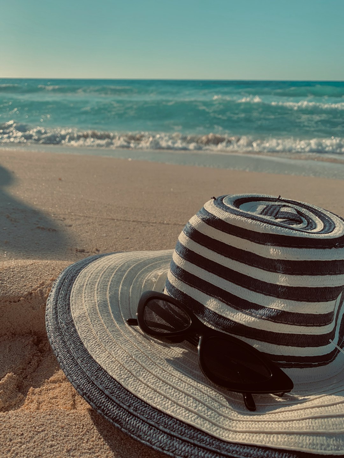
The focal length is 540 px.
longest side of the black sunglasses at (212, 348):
0.128 metres
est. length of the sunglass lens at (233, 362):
0.055 metres
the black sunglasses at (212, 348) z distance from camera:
0.407 metres
